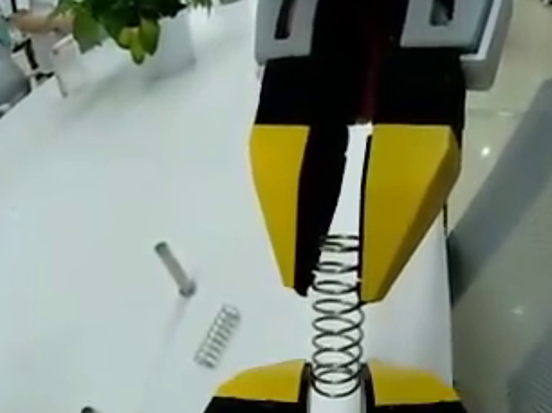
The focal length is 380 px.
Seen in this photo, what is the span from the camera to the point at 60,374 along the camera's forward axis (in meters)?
0.28

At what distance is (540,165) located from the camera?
211mm

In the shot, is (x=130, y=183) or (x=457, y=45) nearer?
(x=457, y=45)

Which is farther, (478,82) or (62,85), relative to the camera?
(62,85)

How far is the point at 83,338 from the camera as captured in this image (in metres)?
0.31

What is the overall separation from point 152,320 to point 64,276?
0.478ft

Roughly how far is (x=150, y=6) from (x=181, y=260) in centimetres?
53.8

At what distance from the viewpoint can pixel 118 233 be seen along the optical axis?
0.41 meters

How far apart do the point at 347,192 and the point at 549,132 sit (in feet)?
0.69

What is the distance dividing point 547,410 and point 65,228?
525 mm

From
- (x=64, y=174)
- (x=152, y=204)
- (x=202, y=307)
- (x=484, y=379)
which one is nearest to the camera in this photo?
(x=484, y=379)

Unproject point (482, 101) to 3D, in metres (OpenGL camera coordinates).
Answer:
(1.189, 0.613, -1.926)

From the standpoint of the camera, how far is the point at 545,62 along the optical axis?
2133mm

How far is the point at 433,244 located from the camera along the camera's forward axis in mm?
303

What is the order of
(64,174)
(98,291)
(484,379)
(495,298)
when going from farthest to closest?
(64,174) → (98,291) → (495,298) → (484,379)

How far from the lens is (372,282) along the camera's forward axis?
0.09 m

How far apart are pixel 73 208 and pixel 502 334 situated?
1.680ft

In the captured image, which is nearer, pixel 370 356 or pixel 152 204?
pixel 370 356

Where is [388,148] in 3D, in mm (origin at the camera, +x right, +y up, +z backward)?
(27, 14, -89)

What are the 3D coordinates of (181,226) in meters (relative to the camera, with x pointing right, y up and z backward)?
(-0.101, -0.021, -0.395)

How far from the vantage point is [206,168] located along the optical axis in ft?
1.52

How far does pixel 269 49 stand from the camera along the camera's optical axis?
11.6 centimetres

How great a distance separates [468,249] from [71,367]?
365 millimetres
